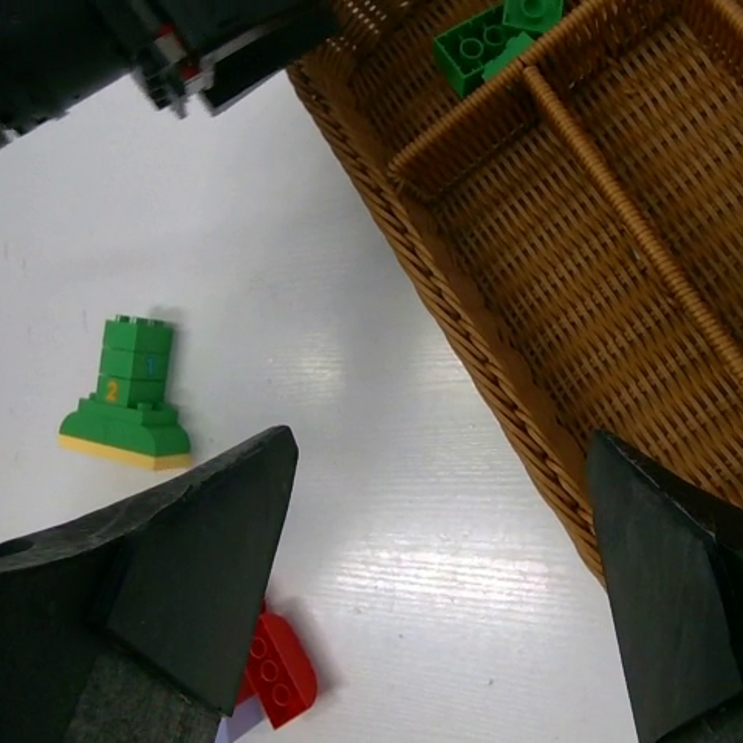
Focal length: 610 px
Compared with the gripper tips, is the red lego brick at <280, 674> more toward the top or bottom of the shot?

Bottom.

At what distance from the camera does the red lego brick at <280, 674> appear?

About 0.373 metres.

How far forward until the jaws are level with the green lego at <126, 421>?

About 0.155 metres.

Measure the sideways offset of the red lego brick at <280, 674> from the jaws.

0.105 metres to the left.

